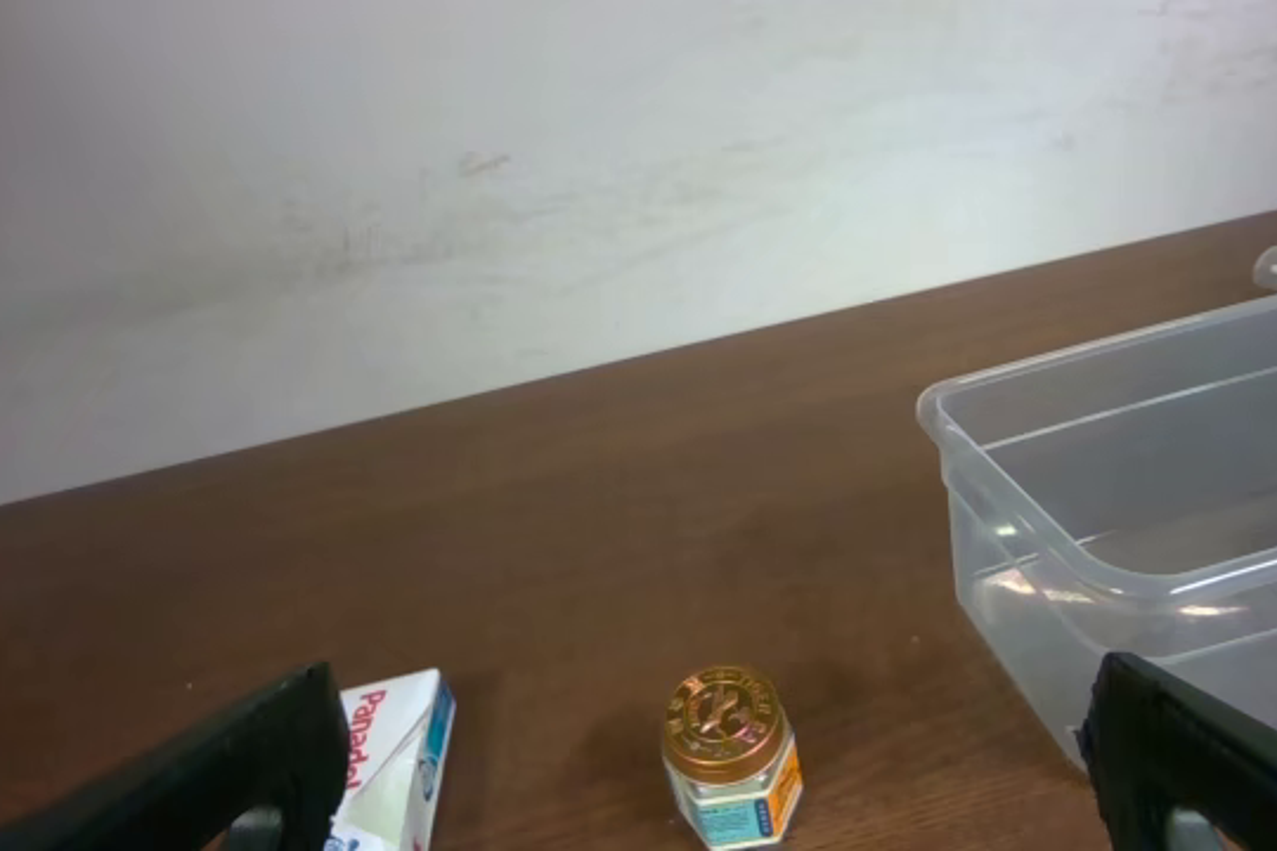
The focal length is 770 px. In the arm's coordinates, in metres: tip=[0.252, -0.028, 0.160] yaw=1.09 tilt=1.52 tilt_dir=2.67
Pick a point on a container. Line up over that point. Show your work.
Container: at (729, 736)
Going straight down, the gripper lands: below the image
Gap right in the image ~ -0.018 m
Gap up in the image ~ 0.093 m
Image right, in the arm's axes = (cos(yaw), sin(yaw)) = (cos(1.09), sin(1.09)) = (0.462, 0.887)
Image up, in the arm's axes = (-sin(yaw), cos(yaw)) = (-0.887, 0.462)
Move = gap right * image right + gap up * image up = -0.018 * (0.462, 0.887) + 0.093 * (-0.887, 0.462) = (-0.091, 0.027) m
New position = tip + move = (0.252, -0.028) + (-0.091, 0.027) = (0.161, -0.001) m
Length of the move = sqrt((-0.091)**2 + 0.027**2) = 0.095 m
Lined up before the move (within 0.02 m)? 0.095 >= 0.02, so no
